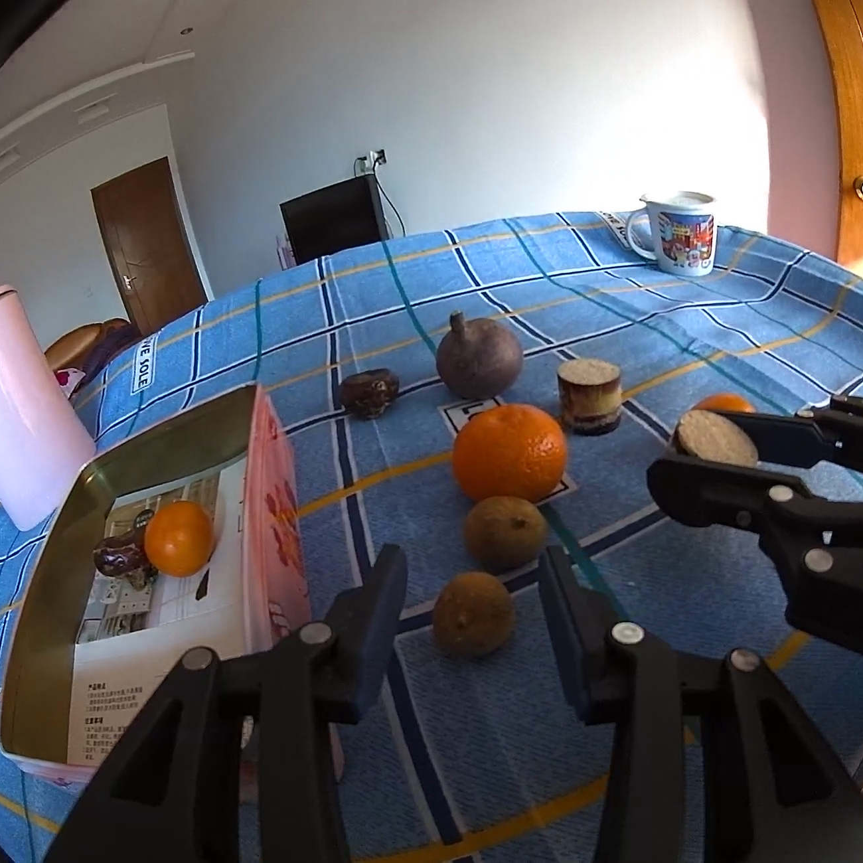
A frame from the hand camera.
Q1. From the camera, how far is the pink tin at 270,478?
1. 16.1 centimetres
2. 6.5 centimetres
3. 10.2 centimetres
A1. 1.

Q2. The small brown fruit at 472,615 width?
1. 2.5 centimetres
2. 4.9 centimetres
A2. 1.

